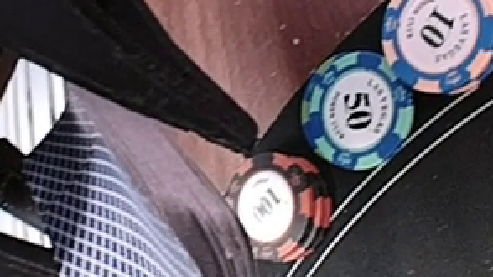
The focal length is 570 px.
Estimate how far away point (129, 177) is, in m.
0.117
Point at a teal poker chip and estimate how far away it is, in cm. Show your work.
Position in the image: (356, 103)
Edge pixels: (358, 52), (358, 170)
Size in the image = 170 - 52 = 118 px
Real size ~ 4.0 cm
Distance = focal length * real size / size in the image = 570 * 4.0 / 118 = 19.3 cm
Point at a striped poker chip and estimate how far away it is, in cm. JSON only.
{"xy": [445, 22], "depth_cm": 16.3}
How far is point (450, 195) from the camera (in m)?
0.161
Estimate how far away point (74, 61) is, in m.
0.117
